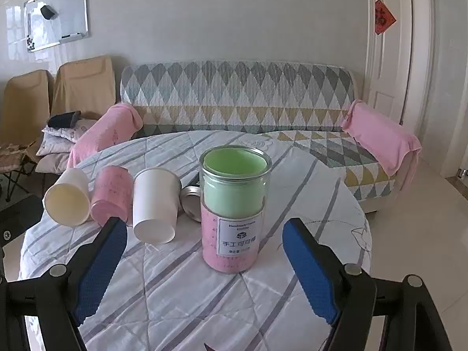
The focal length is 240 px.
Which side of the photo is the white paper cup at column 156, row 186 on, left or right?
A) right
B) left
B
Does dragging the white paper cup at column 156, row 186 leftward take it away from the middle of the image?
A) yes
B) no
A
